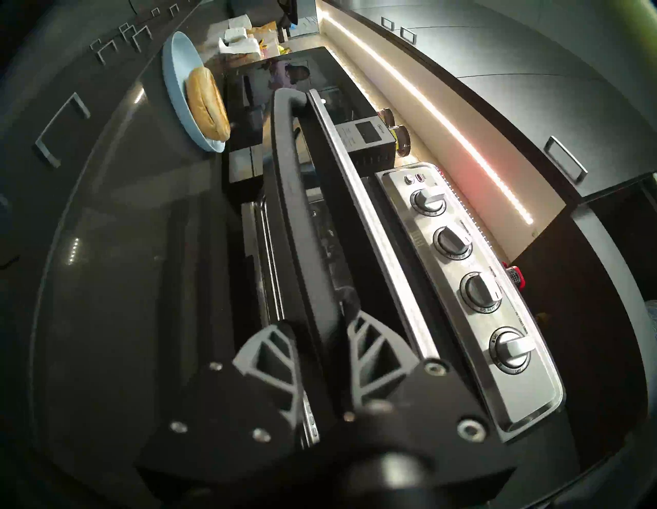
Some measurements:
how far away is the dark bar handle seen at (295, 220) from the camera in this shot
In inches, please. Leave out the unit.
5.2
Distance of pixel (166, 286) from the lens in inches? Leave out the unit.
7.5
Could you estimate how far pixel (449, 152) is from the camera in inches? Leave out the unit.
32.4
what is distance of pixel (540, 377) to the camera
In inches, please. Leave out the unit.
8.6
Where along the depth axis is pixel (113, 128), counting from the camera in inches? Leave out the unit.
6.3
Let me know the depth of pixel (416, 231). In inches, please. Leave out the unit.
12.8
